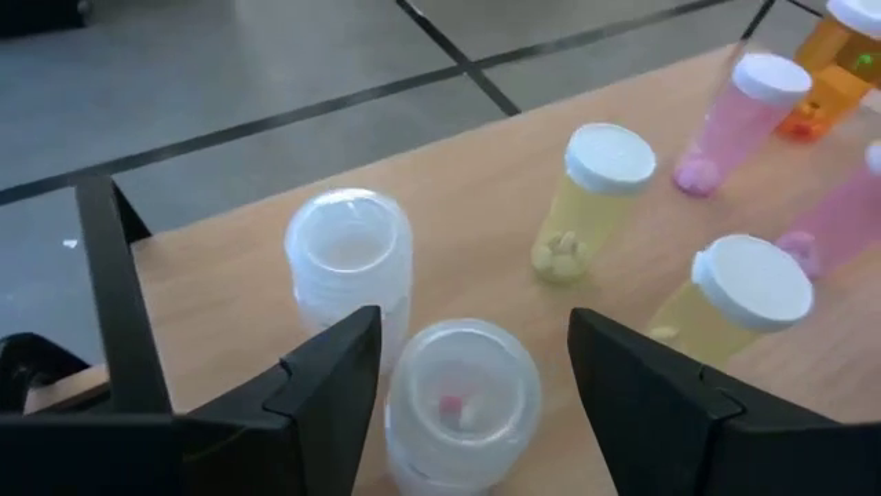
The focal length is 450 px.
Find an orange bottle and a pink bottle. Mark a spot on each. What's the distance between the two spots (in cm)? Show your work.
Orange bottle: at (840, 53), depth: about 22.1 cm
Pink bottle: at (768, 84), depth: about 17.2 cm
Offset in the image plane: about 7.9 cm
Depth offset = 22.1 - 17.2 = 4.9 cm
Straight-line distance = sqrt(offset in the image plane^2 + depth offset^2) = sqrt(7.9^2 + 4.9^2) = 9.3 cm
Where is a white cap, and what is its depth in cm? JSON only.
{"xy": [750, 277], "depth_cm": 11.6}
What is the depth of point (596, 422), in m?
0.092
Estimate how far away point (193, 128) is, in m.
1.547
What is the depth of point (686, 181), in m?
0.216
